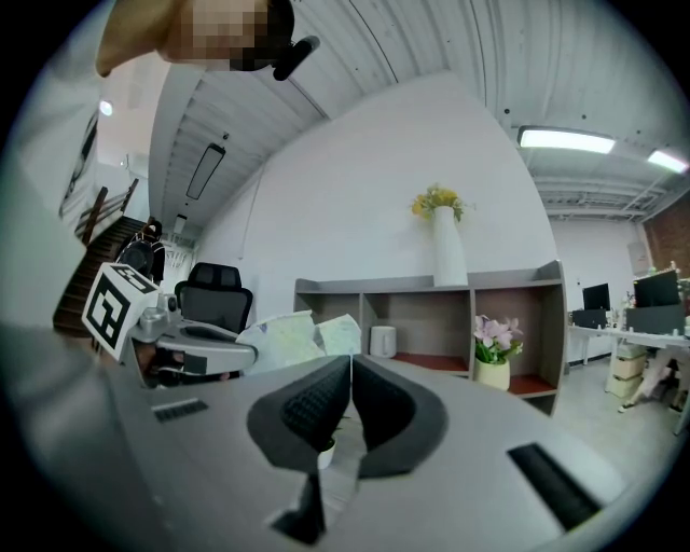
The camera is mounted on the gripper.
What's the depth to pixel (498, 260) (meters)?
0.403 m
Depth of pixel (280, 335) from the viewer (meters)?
0.165 m
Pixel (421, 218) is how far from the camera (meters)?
0.566 m
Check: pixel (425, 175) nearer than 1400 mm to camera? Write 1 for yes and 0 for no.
1
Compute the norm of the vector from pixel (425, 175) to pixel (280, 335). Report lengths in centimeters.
75.1 cm
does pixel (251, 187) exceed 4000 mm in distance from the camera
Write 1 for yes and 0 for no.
0
